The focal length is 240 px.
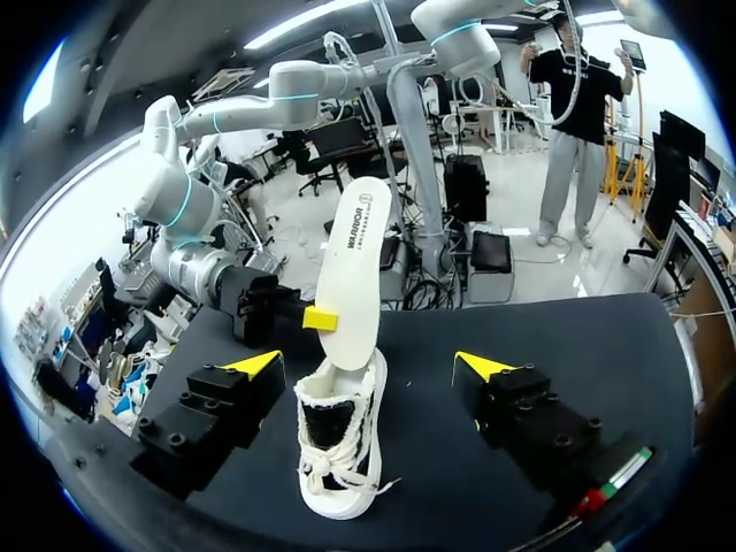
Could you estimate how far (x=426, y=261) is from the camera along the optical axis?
1316mm

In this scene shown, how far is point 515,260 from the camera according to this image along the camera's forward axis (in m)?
1.466

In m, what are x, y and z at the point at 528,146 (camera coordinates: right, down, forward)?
(2.733, -2.149, 3.154)

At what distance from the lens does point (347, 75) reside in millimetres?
600

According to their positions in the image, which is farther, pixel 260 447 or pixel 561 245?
pixel 561 245

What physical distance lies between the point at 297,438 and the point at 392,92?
1.005 m

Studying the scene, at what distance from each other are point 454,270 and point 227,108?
1231 mm

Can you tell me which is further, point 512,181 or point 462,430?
point 512,181

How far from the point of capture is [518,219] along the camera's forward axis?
5.953ft

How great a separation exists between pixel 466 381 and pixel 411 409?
23.9 centimetres

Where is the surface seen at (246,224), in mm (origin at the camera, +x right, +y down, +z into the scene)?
(-1288, -478, 2275)

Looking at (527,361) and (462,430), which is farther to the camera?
(527,361)

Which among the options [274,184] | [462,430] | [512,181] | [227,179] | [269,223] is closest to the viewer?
[462,430]

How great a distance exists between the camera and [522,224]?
1740 millimetres

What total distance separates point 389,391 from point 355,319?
4.83 inches

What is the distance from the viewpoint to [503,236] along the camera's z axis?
1.117 meters

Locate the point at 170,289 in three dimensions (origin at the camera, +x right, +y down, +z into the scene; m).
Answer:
(-1.010, 0.094, 0.924)

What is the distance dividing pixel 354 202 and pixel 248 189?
266.9 cm

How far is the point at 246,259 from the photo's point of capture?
172.8 centimetres

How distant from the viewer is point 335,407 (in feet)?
0.689

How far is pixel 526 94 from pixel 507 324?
21.537ft

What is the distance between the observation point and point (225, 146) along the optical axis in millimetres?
3913

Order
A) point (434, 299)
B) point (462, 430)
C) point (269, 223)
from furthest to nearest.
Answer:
point (269, 223), point (434, 299), point (462, 430)
